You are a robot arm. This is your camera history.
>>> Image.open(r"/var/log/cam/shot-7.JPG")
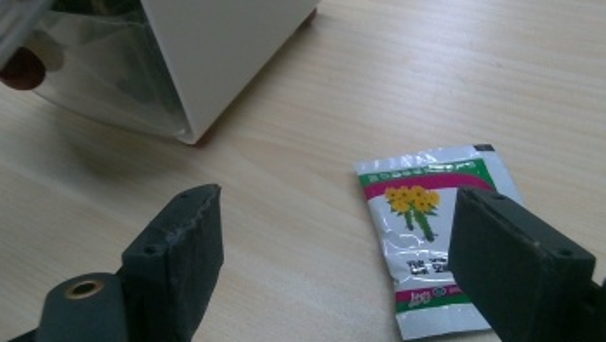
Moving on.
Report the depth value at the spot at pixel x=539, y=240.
Roughly 7.1 centimeters
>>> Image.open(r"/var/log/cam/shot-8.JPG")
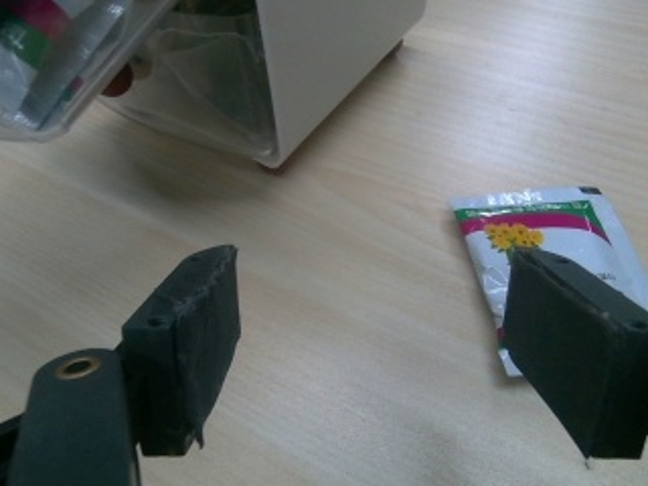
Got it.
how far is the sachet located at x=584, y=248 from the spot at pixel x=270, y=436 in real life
Roughly 13.4 centimeters
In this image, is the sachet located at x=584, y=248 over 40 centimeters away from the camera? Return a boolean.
False
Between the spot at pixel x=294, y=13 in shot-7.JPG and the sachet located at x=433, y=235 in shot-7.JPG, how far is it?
Roughly 14.4 centimeters
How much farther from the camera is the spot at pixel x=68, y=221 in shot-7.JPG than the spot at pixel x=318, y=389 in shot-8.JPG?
2.5 centimeters
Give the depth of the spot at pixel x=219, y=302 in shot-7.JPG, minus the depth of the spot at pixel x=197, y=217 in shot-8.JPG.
-5.1 centimeters
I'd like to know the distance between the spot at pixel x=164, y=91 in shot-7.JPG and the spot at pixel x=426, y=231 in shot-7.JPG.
Roughly 11.9 centimeters
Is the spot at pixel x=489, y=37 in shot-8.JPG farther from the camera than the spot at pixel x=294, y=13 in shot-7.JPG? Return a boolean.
True
